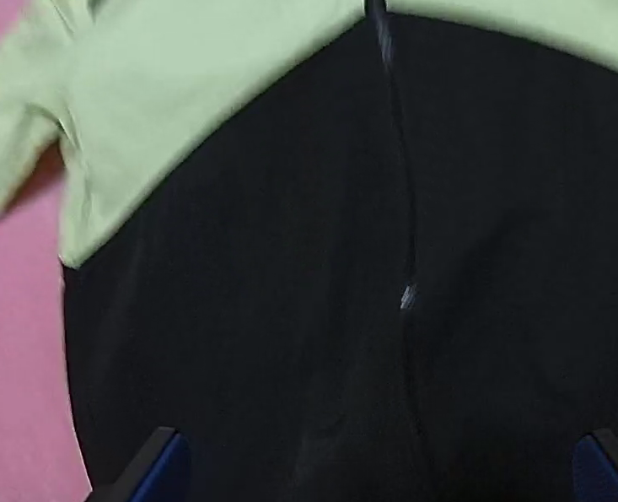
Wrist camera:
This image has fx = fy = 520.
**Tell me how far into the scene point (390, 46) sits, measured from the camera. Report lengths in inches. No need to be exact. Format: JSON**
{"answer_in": 12}

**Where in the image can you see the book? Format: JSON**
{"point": null}

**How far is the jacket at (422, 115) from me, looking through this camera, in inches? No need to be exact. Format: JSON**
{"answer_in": 11}

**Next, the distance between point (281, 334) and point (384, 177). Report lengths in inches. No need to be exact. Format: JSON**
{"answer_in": 4}

